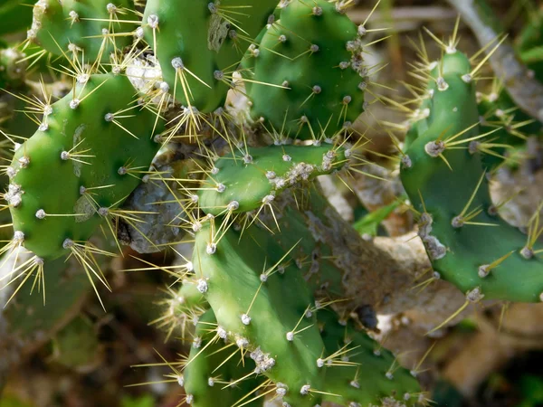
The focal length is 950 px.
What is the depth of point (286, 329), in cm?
60.0
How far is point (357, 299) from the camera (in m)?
0.759
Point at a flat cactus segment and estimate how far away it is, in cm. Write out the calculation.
Location: (79, 165)
Endpoints: (26, 246), (129, 83)
Size in pixels = √((129 − 26)² + (246 − 83)²) = 193 px
Physical size ≈ 12.0 cm
Distance from the camera = focal length × physical size / size in pixels = 950 × 12.0 / 193 = 59.1 cm
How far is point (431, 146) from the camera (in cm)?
67.8
